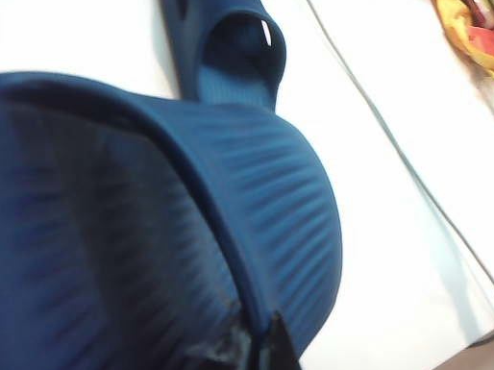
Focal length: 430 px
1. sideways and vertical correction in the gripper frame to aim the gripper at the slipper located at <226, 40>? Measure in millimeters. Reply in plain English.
Move the gripper 71 millimetres to the left and 39 millimetres down.
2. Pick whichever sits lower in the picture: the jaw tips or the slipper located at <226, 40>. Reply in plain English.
In the picture, the jaw tips appear lower than the slipper located at <226, 40>.
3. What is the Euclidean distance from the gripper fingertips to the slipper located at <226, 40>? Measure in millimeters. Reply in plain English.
Estimated at 397 millimetres.
